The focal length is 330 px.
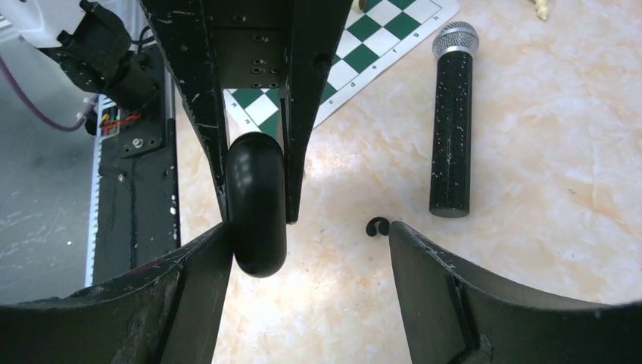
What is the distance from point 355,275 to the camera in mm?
348

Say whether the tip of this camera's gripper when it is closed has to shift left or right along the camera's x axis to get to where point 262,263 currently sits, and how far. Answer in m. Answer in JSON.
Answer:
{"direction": "left", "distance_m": 0.022}

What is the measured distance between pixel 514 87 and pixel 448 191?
0.168 metres

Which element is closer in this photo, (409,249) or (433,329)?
(433,329)

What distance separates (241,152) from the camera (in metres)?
0.131

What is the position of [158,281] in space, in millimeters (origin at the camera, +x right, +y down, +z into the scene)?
(-40, 24, 80)

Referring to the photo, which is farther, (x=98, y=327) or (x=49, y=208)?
(x=49, y=208)

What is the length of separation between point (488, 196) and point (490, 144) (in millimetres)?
61

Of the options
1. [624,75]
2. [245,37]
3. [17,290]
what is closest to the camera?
[245,37]

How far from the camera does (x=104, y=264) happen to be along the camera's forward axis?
41.1 centimetres

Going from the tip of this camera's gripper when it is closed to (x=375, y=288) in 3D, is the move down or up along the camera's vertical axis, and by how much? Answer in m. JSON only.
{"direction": "down", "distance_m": 0.087}

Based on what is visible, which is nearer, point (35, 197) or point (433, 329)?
point (433, 329)

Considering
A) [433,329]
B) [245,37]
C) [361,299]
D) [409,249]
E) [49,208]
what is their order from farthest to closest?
[49,208]
[361,299]
[245,37]
[409,249]
[433,329]

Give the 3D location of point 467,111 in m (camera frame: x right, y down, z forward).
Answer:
(0.156, -0.077, 0.348)

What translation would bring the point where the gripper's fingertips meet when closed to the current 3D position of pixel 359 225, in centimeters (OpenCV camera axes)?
(4.6, 2.5, 21.6)

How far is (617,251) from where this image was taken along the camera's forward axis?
0.304 m

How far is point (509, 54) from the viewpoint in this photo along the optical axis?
0.398 meters

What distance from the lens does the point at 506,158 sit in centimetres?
35.6

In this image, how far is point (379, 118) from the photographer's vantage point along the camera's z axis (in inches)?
15.98

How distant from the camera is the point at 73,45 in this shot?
1.175ft

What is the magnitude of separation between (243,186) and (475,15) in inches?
17.36

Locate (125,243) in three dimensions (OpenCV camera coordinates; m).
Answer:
(-0.250, 0.075, 0.415)

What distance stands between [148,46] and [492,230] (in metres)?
0.567

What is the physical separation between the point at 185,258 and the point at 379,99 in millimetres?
362

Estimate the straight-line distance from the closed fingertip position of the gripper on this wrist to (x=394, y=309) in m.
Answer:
0.222

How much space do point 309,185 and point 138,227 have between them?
0.231 metres

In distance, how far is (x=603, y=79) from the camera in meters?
0.363
